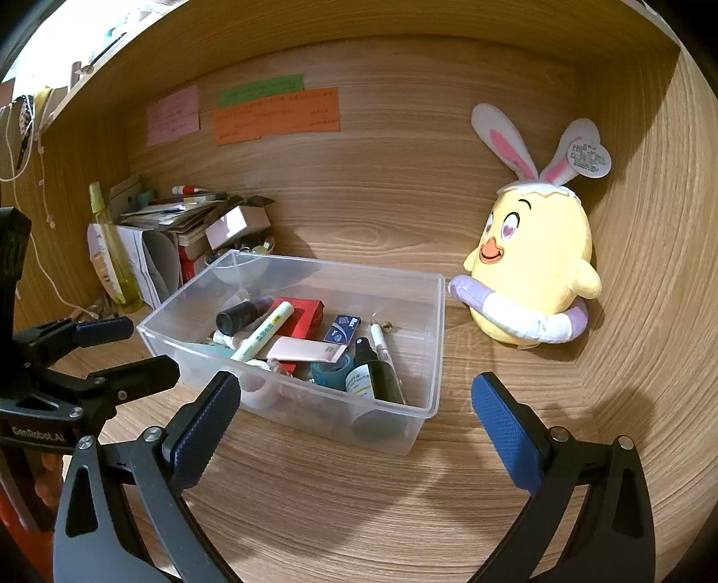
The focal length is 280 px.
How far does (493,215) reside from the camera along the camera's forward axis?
0.258 m

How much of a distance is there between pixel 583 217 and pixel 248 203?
0.404m

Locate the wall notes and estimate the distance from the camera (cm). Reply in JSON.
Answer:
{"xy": [276, 117], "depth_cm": 31.7}

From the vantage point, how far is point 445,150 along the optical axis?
300 millimetres

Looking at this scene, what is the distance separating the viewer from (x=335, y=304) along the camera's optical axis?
318 millimetres

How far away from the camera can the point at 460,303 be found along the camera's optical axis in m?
0.349

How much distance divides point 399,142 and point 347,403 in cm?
30.7

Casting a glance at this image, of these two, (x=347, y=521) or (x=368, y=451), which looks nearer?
(x=347, y=521)

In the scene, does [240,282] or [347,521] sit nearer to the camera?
[347,521]

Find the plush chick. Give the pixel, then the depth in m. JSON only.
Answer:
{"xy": [534, 265], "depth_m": 0.207}

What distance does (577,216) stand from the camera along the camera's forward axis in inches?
7.25

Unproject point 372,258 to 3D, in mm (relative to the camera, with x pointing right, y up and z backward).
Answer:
(26, 59, -407)

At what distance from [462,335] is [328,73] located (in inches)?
14.60

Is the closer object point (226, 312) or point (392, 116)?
point (226, 312)

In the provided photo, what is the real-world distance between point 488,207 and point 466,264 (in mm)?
86

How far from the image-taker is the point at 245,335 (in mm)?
274

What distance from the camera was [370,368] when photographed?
0.208 meters

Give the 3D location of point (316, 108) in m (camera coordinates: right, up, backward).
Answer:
(-0.051, 0.251, -0.303)

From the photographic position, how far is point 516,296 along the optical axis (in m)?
0.218
